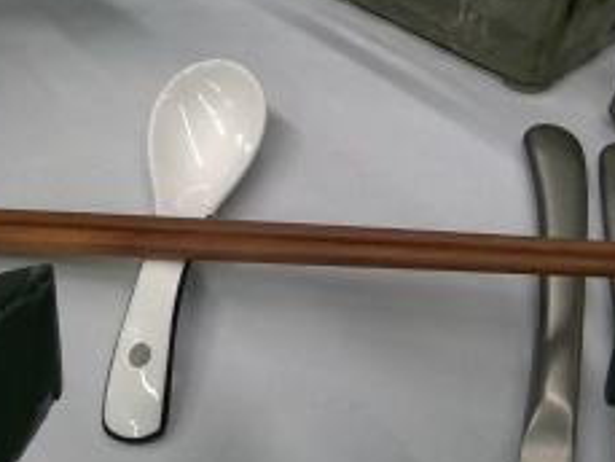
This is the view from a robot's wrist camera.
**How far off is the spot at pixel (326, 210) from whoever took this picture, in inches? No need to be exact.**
Around 8 in.

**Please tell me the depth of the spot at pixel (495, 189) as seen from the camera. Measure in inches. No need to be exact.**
Its depth is about 8 in.

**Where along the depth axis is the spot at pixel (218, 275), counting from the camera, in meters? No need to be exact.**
It's 0.18 m away.

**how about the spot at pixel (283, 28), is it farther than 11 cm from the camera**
Yes

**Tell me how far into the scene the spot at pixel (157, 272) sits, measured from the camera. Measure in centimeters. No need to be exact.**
Approximately 16 cm.

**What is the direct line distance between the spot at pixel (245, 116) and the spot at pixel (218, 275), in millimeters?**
They're about 58 mm apart.

